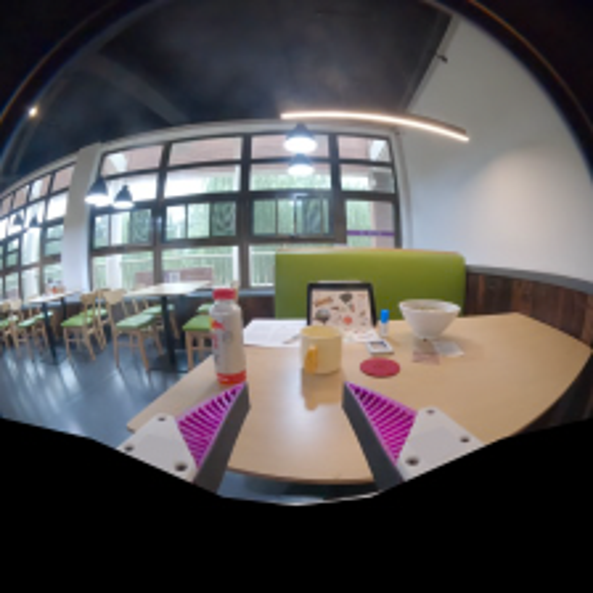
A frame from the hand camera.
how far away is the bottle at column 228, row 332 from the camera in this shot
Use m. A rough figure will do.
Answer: 0.4 m
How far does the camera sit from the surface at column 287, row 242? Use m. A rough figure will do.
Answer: 3.2 m
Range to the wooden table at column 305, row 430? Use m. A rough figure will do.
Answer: 0.3 m
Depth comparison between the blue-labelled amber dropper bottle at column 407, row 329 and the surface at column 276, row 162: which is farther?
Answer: I can't tell, because I don't see any blue-labelled amber dropper bottle.
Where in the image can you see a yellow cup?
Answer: column 321, row 348
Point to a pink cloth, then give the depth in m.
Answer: I can't find the pink cloth in this picture.
